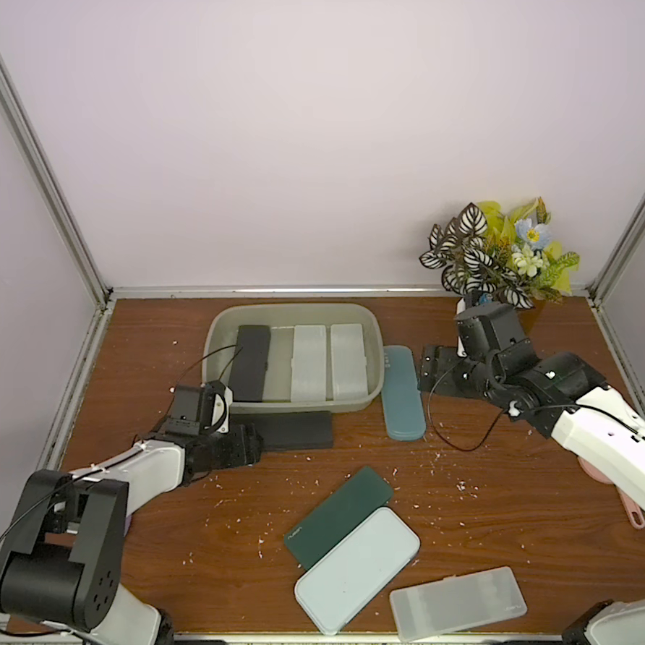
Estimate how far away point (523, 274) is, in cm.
95.4
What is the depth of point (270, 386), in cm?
106.8
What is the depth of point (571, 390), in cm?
52.8
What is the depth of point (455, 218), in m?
0.984
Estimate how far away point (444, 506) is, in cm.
90.7
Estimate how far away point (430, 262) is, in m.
0.985
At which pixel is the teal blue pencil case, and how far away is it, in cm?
(403, 394), 104.0 cm
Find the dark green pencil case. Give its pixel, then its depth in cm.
(354, 503), 89.8 cm
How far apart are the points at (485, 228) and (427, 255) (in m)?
0.114
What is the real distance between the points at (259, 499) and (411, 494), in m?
0.266
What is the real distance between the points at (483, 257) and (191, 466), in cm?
58.5
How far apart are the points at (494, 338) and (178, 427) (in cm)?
45.4
